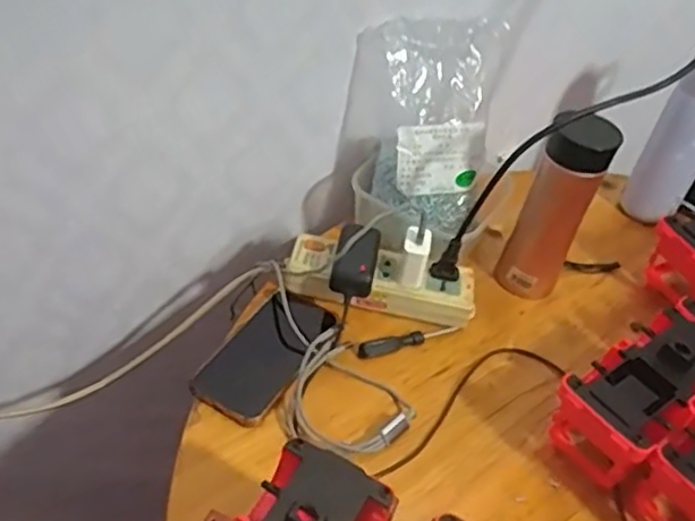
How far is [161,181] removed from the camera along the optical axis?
0.703m

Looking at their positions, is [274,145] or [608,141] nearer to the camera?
[608,141]

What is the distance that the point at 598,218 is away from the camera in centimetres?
91.6

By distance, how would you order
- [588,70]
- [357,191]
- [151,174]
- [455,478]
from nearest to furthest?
[455,478] < [151,174] < [357,191] < [588,70]

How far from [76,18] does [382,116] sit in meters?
0.337

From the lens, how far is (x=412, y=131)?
28.60 inches

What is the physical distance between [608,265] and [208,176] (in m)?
0.456

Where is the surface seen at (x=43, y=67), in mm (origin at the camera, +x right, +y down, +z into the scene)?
(-243, -155, 566)

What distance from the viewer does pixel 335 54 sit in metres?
0.700

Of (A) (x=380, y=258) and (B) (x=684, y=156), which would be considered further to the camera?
(B) (x=684, y=156)

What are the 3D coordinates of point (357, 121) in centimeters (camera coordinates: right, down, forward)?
(1.1, -14.8, 76.9)

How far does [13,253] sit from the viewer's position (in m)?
0.675

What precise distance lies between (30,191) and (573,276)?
0.567m

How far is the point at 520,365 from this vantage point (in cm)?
70.3

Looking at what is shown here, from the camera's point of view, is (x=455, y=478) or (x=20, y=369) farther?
(x=20, y=369)

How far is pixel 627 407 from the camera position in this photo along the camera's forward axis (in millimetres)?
569

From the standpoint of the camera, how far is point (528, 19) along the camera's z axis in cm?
82.9

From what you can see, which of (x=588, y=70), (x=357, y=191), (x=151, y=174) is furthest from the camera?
(x=588, y=70)

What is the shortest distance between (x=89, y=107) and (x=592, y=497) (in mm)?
537

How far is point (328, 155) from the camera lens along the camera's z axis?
0.788 meters

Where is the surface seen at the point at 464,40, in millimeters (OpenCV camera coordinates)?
(116, -220, 724)

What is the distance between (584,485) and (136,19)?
0.529 metres

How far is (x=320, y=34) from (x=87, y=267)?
328 millimetres
